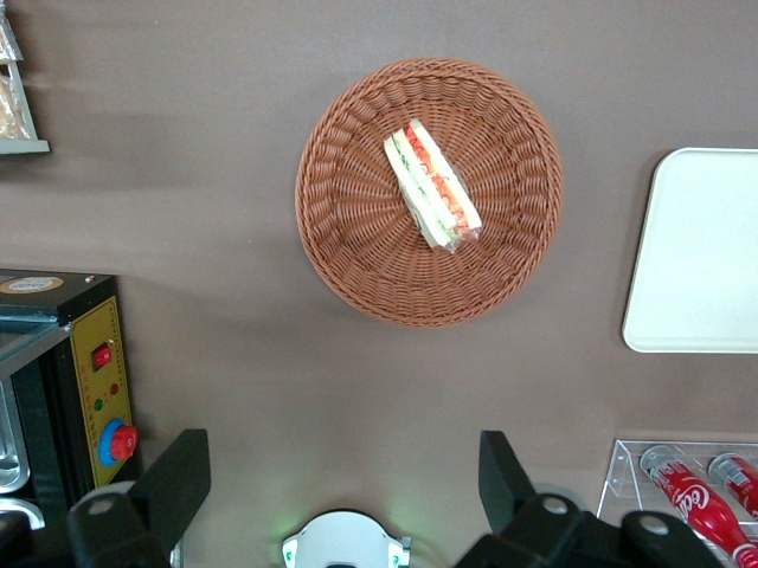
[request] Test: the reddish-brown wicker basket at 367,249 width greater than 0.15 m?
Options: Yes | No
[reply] Yes
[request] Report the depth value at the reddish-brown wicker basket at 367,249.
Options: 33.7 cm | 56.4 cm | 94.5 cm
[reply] 56.4 cm
